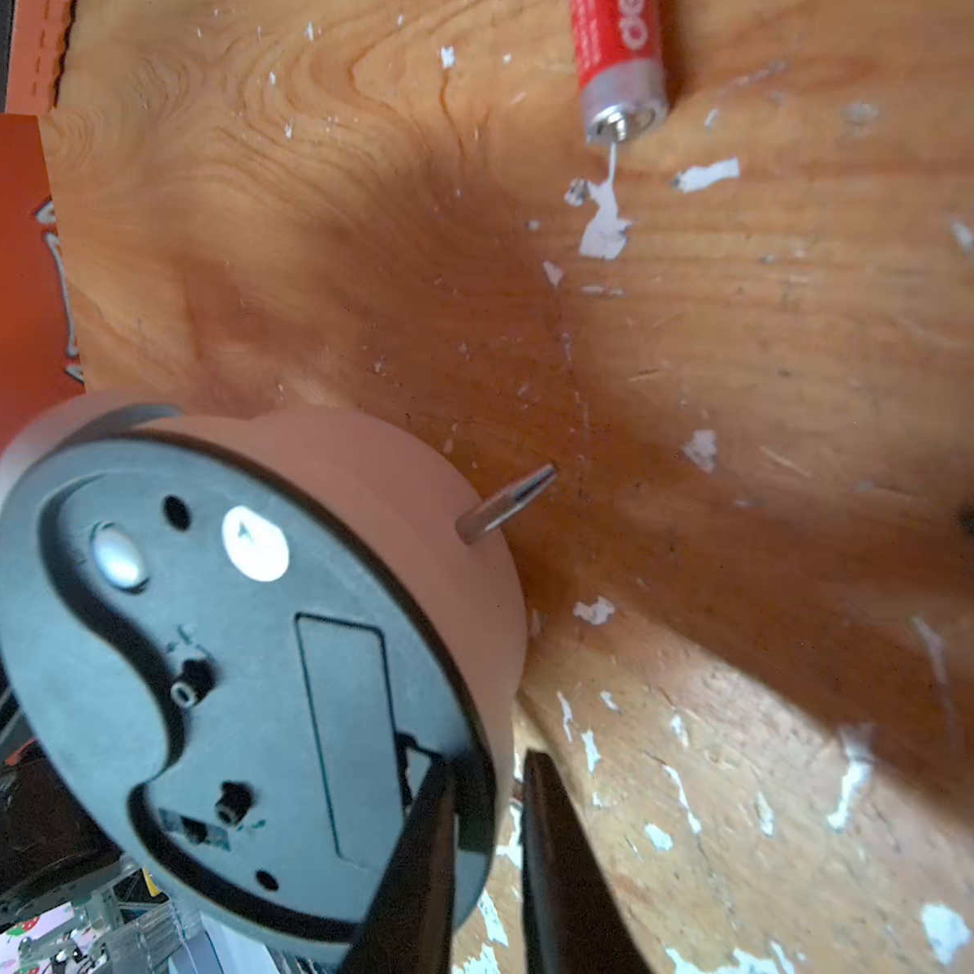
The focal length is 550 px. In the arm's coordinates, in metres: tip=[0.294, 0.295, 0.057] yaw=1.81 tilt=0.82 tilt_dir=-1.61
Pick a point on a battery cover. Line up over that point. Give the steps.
Battery cover: pixel (346, 734)
Going straight down, the gripper lands at: (495, 786)
Offset right in the picture ~ -0.025 m
Offset up in the picture ~ 0.004 m
Picture right, in the arm's axes = (cos(yaw), sin(yaw)) = (cos(1.81), sin(1.81)) = (-0.237, 0.972)
Picture up, in the arm's axes = (-sin(yaw), cos(yaw)) = (-0.972, -0.237)
Move = offset right * picture right + offset up * picture up = -0.025 * (-0.237, 0.972) + 0.004 * (-0.972, -0.237) = (0.002, -0.025) m
Goal = tip + move = (0.294, 0.295) + (0.002, -0.025) = (0.296, 0.270) m
Distance to move = sqrt(0.002**2 + (-0.025)**2) = 0.025 m
Already lined up (within 0.02 m)? 0.025 >= 0.02, so no
